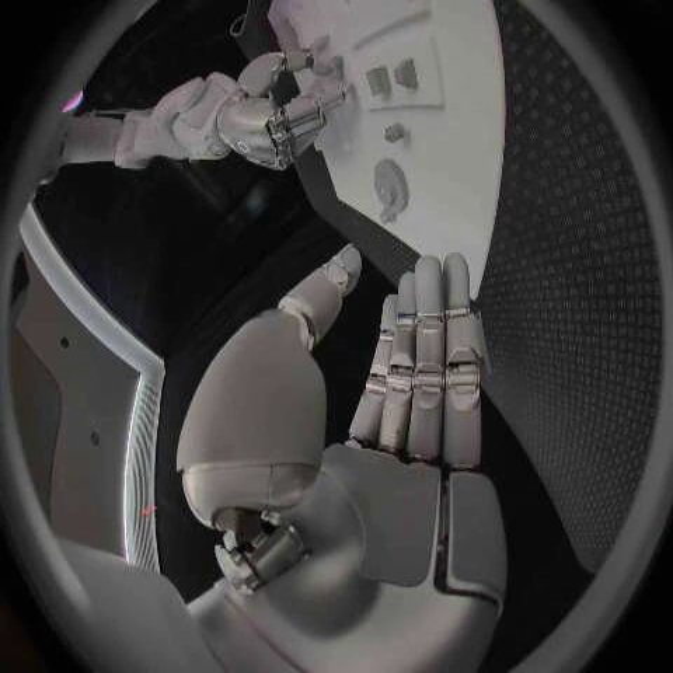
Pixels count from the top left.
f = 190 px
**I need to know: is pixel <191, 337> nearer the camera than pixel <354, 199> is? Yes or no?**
No

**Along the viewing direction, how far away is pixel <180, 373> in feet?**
4.4 ft

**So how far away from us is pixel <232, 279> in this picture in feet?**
4.8 ft

